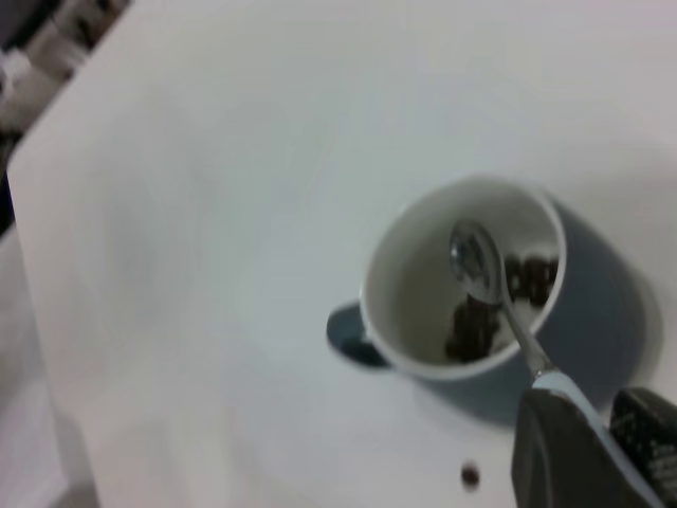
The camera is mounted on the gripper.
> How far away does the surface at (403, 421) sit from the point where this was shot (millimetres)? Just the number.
318
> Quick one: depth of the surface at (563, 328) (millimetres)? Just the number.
211
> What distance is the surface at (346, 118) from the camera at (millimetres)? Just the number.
428
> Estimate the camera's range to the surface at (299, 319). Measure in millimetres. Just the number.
385
